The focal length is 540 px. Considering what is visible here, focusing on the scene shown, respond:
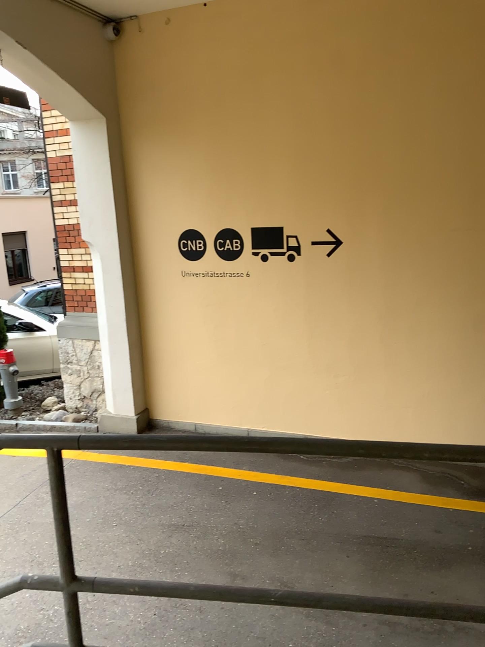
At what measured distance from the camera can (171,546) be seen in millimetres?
3932

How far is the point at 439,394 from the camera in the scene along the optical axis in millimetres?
4910

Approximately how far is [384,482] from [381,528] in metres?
0.64

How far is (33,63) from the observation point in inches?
172

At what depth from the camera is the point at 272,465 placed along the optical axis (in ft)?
15.9

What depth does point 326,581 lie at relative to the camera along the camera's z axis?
3.56 m

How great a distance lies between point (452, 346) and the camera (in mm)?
4785

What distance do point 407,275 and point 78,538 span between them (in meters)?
3.47

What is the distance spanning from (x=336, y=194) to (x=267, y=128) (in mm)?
889

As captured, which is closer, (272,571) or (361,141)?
(272,571)

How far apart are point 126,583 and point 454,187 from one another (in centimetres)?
408

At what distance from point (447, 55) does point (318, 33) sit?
110cm

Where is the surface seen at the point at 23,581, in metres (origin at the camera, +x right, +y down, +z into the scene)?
(-0.61, 0.74, 1.49)

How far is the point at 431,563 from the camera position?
3.64 m

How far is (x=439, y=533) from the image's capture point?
156 inches

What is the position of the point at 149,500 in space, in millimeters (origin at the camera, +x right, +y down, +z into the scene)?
(-791, 1574, 4590)

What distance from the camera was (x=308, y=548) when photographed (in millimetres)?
3848

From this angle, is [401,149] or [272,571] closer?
[272,571]

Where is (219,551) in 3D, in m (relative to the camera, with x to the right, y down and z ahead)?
(-0.16, 1.68, 3.86)

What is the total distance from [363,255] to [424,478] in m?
2.03
